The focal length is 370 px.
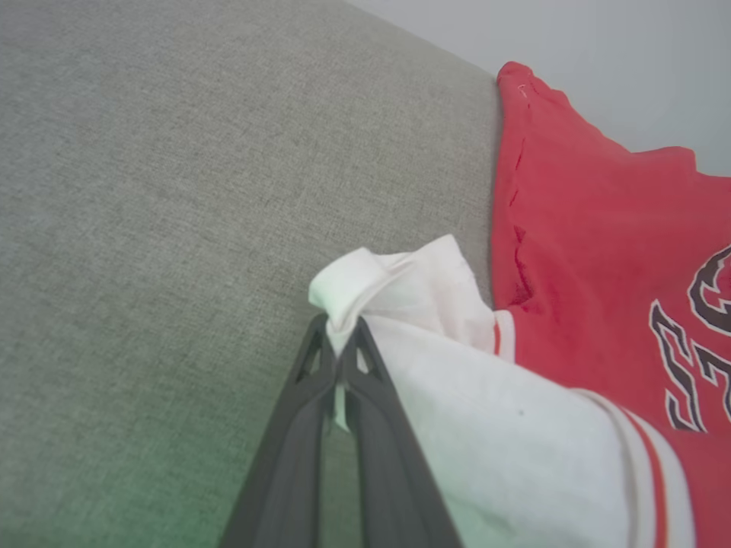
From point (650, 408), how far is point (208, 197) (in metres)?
0.20

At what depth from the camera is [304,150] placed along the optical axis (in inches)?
6.95

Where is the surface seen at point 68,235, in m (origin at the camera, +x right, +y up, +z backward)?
(-0.103, 0.013, -0.121)

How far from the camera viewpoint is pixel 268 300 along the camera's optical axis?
0.434ft

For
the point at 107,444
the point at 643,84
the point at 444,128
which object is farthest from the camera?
the point at 643,84

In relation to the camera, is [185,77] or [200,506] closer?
[200,506]

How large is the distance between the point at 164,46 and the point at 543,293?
0.23 m

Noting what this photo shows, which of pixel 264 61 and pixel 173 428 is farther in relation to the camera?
pixel 264 61

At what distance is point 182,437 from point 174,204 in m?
0.08

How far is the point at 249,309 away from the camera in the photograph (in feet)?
0.42

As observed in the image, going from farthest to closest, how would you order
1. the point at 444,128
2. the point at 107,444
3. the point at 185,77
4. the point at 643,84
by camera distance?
the point at 643,84, the point at 444,128, the point at 185,77, the point at 107,444

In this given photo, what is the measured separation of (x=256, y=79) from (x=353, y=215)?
0.341 ft

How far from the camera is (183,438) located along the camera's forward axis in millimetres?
107

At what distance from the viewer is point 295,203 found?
0.16 m

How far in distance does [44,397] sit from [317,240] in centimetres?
10.1

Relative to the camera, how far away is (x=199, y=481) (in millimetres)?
105

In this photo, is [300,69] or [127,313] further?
[300,69]

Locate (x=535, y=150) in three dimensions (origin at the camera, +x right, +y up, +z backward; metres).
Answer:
(0.108, 0.079, -0.239)

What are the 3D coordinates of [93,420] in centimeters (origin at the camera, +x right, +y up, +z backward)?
(-7.8, -4.2, -10.2)

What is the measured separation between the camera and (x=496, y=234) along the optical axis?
0.598 ft

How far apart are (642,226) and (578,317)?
0.10 metres

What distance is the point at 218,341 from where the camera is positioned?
0.397ft

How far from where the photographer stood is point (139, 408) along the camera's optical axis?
4.19 inches
